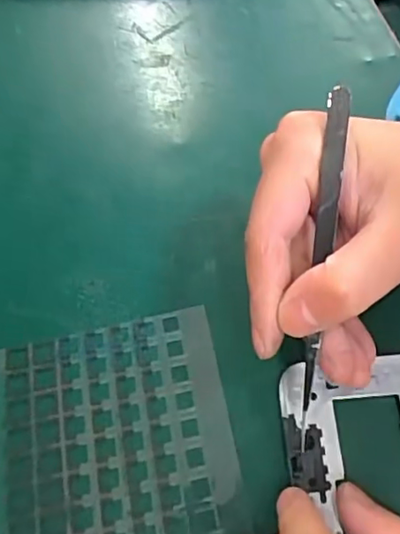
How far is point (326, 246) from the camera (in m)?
0.208
